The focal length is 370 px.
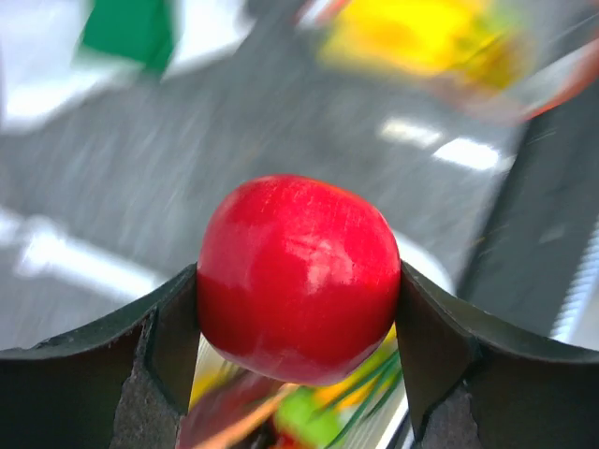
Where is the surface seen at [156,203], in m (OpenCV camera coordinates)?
(-0.194, -0.030, 0.479)

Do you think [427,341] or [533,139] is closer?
[427,341]

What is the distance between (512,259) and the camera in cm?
44.6

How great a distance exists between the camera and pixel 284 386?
0.416 meters

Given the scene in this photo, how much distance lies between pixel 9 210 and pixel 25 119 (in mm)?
129

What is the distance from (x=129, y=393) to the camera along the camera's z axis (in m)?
0.078

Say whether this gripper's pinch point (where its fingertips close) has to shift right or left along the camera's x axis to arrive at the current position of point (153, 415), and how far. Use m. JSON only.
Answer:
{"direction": "left", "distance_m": 0.036}

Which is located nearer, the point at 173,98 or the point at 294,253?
the point at 294,253

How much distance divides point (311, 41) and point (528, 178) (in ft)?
1.017

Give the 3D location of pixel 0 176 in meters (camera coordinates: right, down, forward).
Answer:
(-0.414, -0.068, 0.493)

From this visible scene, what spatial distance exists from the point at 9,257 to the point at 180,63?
35.8 centimetres

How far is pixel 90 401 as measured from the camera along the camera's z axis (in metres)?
0.064

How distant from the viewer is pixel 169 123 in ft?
1.536

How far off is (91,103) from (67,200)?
0.436ft

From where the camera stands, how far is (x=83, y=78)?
45.0cm

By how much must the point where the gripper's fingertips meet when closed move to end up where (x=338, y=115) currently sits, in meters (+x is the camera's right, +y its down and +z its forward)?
(0.043, -0.154, 0.301)

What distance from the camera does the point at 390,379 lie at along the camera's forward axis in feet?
1.311

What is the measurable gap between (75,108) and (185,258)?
0.245 meters

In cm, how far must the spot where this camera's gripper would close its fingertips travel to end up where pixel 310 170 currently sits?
32.2

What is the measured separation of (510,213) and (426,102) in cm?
16.9

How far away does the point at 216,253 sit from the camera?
0.394 feet

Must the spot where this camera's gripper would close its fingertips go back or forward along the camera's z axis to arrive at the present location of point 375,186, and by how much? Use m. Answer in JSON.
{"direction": "forward", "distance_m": 0.304}

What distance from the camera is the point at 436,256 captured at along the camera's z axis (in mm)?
455

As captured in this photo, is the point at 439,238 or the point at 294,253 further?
the point at 439,238

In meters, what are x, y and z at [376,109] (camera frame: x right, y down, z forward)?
(0.087, -0.142, 0.446)
